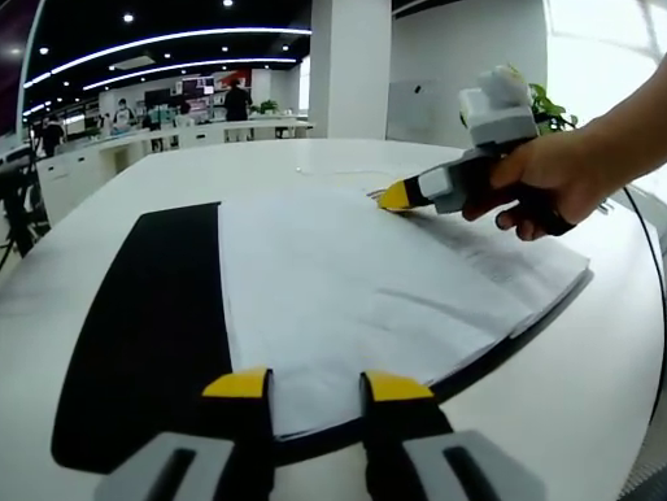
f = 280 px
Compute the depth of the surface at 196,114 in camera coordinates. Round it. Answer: 144 inches.
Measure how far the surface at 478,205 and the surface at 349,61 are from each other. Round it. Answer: 112 inches.
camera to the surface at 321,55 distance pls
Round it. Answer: 95 inches.
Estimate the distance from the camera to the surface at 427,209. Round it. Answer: 12 inches.
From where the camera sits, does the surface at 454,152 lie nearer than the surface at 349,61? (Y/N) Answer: Y.
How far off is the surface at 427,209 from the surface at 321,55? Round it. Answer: 116 inches.
